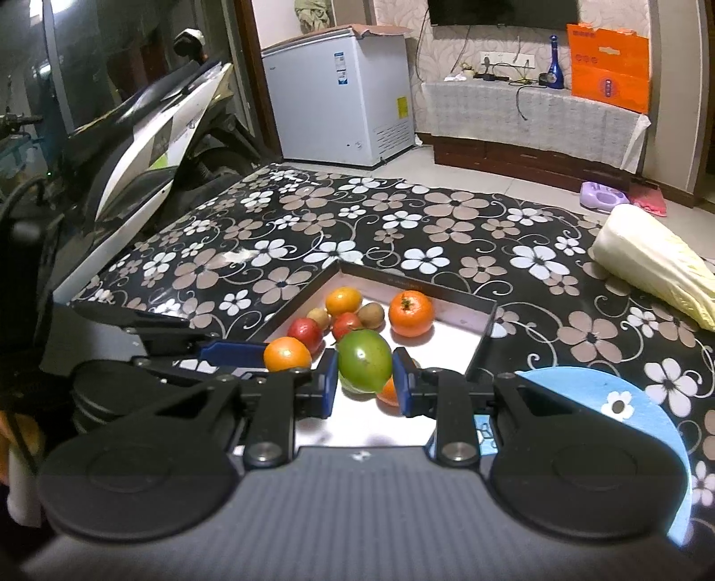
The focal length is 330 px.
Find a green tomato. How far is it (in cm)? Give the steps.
Pixel: (364, 361)
Edge pixels: (363, 328), (363, 393)
Size in pixels = 393 - 328 = 65 px
Actual size ≈ 3.0 cm
Depth = focal length · actual size / size in pixels = 330 · 3.0 / 65 = 15.2 cm
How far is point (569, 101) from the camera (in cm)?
119.0
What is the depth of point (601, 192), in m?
1.263
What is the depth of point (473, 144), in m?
1.687
